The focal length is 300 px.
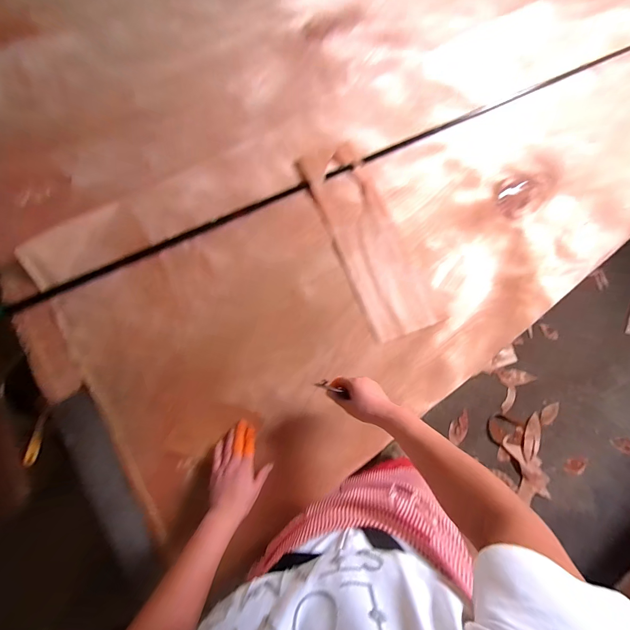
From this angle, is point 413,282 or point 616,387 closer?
point 413,282

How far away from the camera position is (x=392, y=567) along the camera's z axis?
0.254 metres

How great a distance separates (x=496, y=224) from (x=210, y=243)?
0.683m

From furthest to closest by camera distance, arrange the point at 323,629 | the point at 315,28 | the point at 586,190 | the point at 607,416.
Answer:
the point at 607,416 → the point at 315,28 → the point at 586,190 → the point at 323,629

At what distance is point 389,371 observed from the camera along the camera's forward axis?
0.640 m

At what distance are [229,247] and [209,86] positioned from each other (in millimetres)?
470

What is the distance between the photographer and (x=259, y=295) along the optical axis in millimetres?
645

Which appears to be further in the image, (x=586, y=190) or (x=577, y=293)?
(x=577, y=293)

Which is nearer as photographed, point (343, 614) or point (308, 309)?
point (343, 614)

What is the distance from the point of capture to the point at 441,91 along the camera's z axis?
0.835 meters

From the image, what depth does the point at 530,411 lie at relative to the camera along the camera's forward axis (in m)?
1.324

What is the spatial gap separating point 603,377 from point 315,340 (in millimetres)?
1513

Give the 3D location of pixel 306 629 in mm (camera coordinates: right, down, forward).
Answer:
(-6, 226, 219)

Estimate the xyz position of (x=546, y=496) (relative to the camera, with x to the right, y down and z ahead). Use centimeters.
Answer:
(91.7, 71.8, 120.6)

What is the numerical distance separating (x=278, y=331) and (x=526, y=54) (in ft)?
3.666

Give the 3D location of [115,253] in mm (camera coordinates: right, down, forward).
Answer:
(-491, -152, 750)

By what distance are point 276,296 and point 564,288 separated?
69.4 centimetres

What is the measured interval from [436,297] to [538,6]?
1.008 metres

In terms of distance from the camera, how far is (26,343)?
26.34 inches

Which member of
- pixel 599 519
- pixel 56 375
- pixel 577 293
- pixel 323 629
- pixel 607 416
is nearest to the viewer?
pixel 323 629

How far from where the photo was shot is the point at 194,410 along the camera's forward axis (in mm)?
603

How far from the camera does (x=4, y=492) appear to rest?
1154mm

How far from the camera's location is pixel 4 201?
643 millimetres
